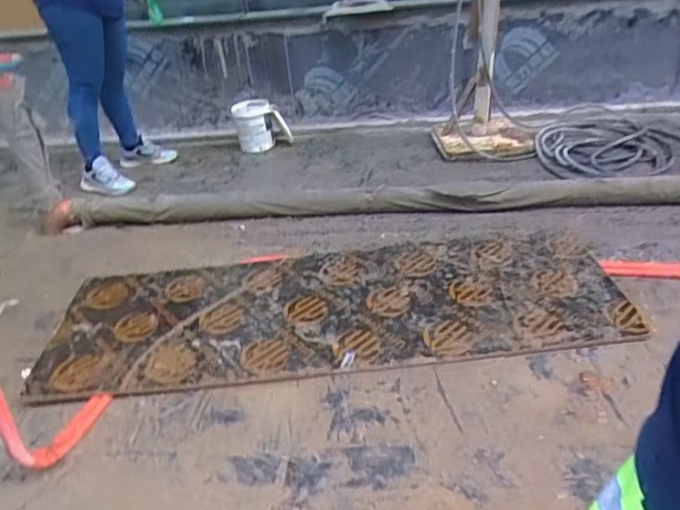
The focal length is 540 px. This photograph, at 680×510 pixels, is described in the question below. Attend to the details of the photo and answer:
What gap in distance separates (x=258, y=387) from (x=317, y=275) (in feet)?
1.422

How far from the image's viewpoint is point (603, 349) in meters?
1.241

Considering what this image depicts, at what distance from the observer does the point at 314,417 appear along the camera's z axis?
114.1 cm

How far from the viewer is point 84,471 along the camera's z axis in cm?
108.0

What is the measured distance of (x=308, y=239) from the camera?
186.1 centimetres

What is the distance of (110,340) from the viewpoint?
1.372 m

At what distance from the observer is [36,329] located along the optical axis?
156.1 centimetres

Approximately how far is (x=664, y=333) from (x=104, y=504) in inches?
49.88

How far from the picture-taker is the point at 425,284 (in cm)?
148.6

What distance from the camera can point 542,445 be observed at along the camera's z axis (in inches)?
40.45

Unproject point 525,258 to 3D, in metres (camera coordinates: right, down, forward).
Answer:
(0.530, 0.009, 1.558)

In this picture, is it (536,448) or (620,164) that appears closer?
(536,448)

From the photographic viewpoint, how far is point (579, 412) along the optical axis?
1092 millimetres

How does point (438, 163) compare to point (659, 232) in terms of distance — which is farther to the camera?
point (438, 163)

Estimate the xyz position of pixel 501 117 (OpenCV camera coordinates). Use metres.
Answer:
(0.786, -0.670, 2.652)

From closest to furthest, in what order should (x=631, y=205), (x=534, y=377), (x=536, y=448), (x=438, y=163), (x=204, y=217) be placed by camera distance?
1. (x=536, y=448)
2. (x=534, y=377)
3. (x=631, y=205)
4. (x=204, y=217)
5. (x=438, y=163)

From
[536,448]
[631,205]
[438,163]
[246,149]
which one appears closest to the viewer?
[536,448]

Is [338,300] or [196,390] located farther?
[338,300]

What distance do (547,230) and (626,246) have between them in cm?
22.6

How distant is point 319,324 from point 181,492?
514mm

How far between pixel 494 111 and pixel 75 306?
201.7 cm

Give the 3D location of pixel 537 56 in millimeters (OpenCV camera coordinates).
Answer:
(966, -970, 2656)

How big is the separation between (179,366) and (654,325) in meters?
1.138
